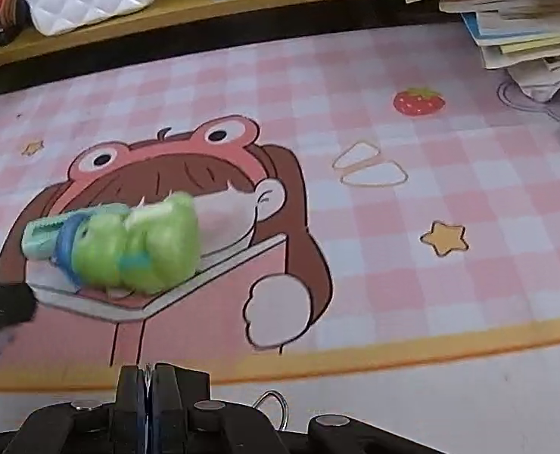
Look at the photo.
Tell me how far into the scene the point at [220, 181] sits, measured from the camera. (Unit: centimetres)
From the viewpoint of this photo, the point at [220, 181] is 34.8 cm away.

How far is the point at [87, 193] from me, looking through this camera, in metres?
The distance between the lens and the point at [87, 193] is 0.362 m.

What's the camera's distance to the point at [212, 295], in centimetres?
The point at [212, 295] is at a depth of 27.8 cm.

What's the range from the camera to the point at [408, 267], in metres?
Relative to the camera, the point at [408, 267] sits at a depth of 0.276 m.

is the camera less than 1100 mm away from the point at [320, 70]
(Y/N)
Y

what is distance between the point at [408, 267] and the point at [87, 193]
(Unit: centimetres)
Between the point at [408, 267] and the point at [87, 193], the distance is 21.5 cm.

